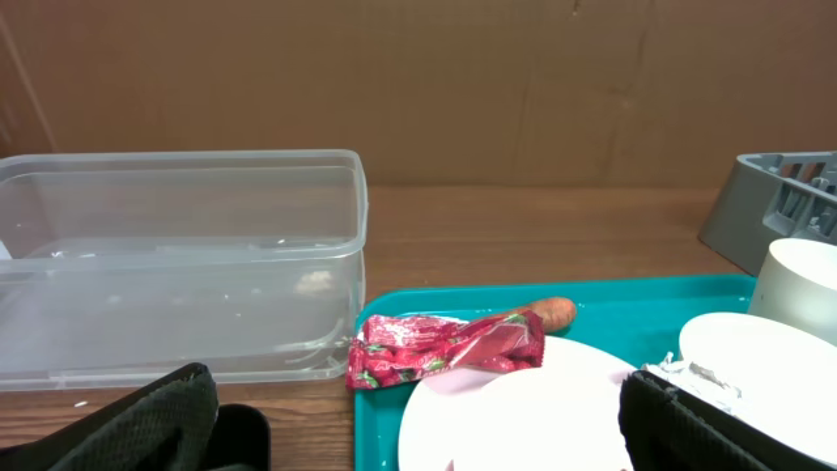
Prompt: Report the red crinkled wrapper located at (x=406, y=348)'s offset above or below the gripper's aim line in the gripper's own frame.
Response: 11.8 centimeters down

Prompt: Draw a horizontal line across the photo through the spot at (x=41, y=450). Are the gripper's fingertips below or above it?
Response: above

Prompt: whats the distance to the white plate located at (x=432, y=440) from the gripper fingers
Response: approx. 18.1 centimeters

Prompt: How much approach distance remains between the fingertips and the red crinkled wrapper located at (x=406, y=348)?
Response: approx. 15.0 centimeters

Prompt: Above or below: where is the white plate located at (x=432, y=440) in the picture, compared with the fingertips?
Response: below

